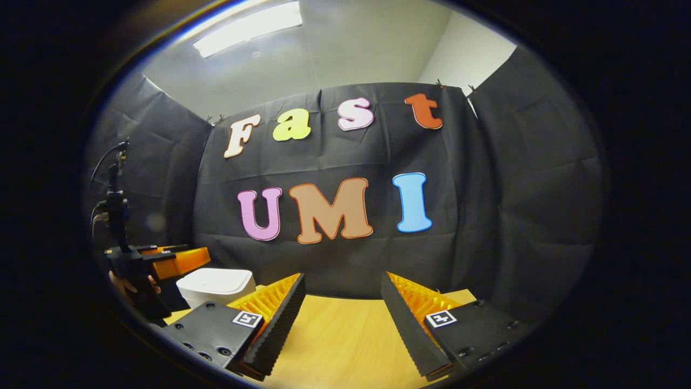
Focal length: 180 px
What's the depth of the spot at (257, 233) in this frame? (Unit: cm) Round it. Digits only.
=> 84
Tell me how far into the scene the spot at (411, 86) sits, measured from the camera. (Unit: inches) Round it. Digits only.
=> 28
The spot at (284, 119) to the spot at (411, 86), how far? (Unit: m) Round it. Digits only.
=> 0.77
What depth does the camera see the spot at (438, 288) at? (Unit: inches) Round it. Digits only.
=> 26
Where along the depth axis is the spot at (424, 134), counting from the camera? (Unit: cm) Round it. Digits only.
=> 70
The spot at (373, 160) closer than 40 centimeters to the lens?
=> nope
